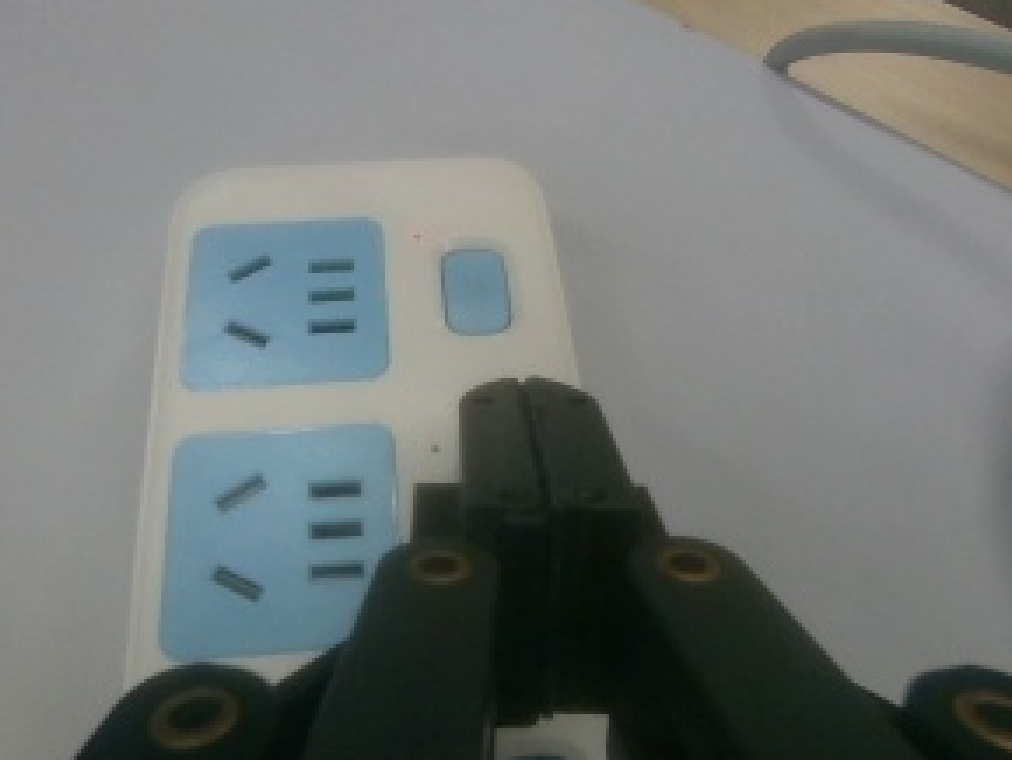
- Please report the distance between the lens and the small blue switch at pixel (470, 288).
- 14 centimeters.
